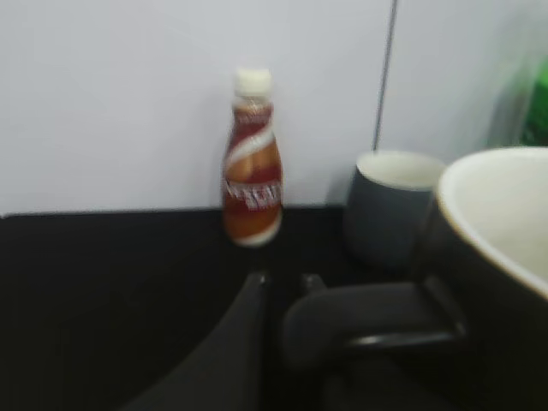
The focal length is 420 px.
Prompt: the depth at the spot at (218, 104)?
Response: 16.5 in

Prompt: Between the spot at (138, 99) and the spot at (384, 222), which is nearer the lens?
Response: the spot at (384, 222)

Prompt: Estimate the camera's range to the spot at (141, 63).
Response: 15.6 in

